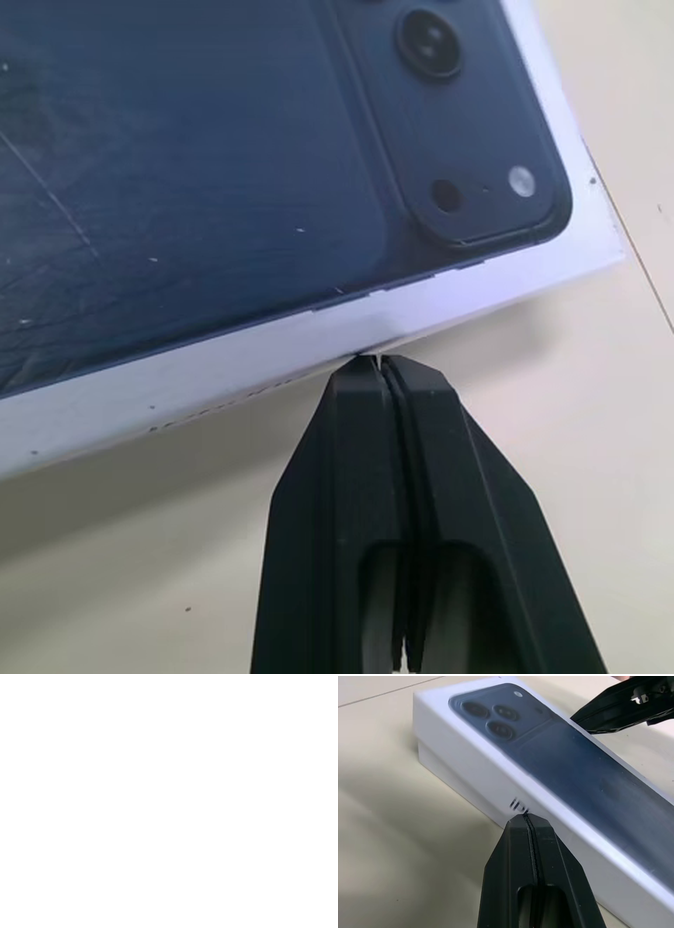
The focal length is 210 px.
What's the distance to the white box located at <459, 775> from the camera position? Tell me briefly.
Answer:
Roughly 110 mm.
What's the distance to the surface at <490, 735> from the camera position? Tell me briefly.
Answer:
Roughly 99 mm.
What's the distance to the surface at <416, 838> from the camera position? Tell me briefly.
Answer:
Roughly 104 mm.
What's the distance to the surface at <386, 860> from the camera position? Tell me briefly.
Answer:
Roughly 95 mm.
